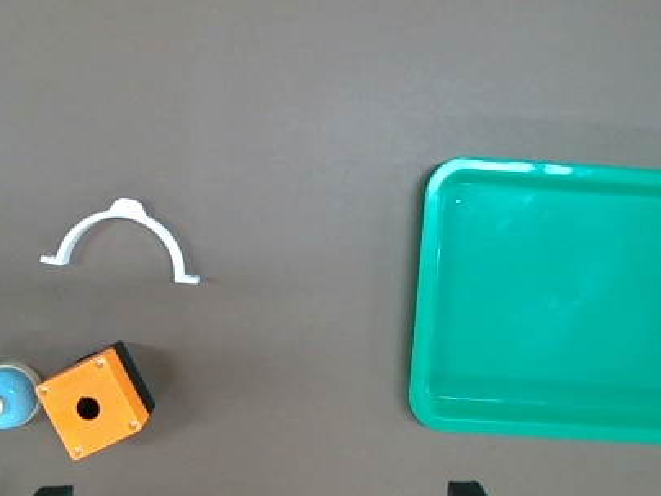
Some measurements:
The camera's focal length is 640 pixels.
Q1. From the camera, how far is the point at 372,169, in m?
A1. 0.621 m.

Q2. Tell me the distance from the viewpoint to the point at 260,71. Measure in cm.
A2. 60.9 cm.

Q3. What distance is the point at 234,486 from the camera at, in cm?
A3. 63.7 cm.

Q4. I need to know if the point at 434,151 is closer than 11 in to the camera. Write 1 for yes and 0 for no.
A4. 0

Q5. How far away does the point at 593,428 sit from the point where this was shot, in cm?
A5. 61.5 cm.

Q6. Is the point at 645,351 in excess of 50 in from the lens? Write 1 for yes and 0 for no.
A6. 0

